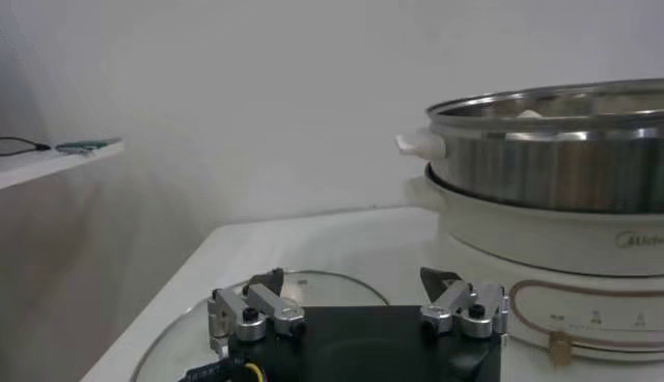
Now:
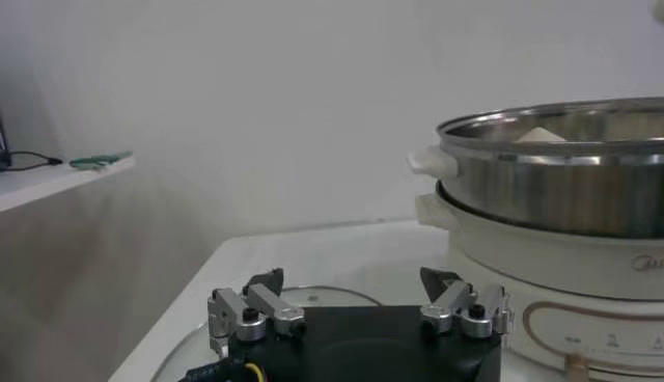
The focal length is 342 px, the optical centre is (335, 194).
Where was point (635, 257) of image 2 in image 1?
[619, 233]
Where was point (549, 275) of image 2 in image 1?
[535, 253]
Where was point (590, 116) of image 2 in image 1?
[579, 99]
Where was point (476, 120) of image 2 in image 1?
[466, 104]
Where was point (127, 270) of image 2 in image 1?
[118, 259]
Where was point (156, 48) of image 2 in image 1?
[143, 32]
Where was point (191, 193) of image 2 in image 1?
[182, 181]
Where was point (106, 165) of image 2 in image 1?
[93, 149]
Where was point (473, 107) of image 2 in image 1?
[465, 93]
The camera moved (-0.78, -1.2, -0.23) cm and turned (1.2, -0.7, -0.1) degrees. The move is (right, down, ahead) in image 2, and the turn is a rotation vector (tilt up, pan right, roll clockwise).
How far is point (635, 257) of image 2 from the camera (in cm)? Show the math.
In image 1: (619, 233)
Lens distortion: small
Without the rotation = (619, 233) rotated by (-1.2, 0.7, 0.1) degrees = (627, 241)
Parallax in y = 241 - 257 = -16 px
Pixels from centre = 241 - 194 = 47 px
Depth = (focal length * move down - pixels from centre * move ahead) / parallax = (342 * (-1.2) - 47 * (-0.23)) / (-16) = (-410.4 - (-10.81)) / (-16) = -399.59 / (-16) = 25.0 cm
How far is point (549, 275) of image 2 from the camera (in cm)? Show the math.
In image 1: (535, 253)
Lens distortion: small
Without the rotation = (535, 253) rotated by (-1.2, 0.7, 0.1) degrees = (541, 261)
Parallax in y = 261 - 275 = -14 px
Pixels from centre = 261 - 194 = 67 px
Depth = (focal length * move down - pixels from centre * move ahead) / parallax = (342 * (-1.2) - 67 * (-0.23)) / (-14) = (-410.4 - (-15.41)) / (-14) = -394.99 / (-14) = 28.2 cm
